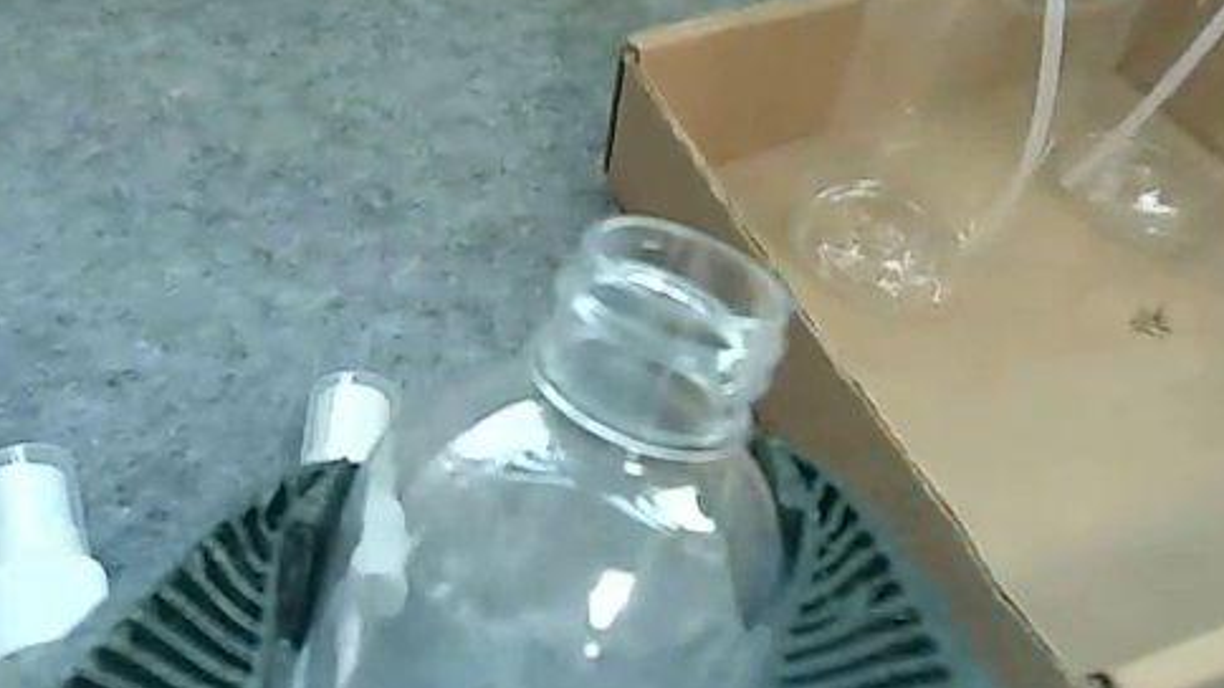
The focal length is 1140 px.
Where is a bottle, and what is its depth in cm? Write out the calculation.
Position in the image: (534, 656)
Edge pixels: (336, 538), (778, 547)
Size in the image = √((778 − 336)² + (547 − 538)²) = 442 px
True size ≈ 4.2 cm
Depth = focal length × true size / size in the image = 1140 × 4.2 / 442 = 10.8 cm
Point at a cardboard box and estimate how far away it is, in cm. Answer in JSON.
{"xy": [1063, 433], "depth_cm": 22.4}
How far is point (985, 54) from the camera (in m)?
0.212
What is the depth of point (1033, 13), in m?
0.199
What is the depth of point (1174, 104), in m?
0.286
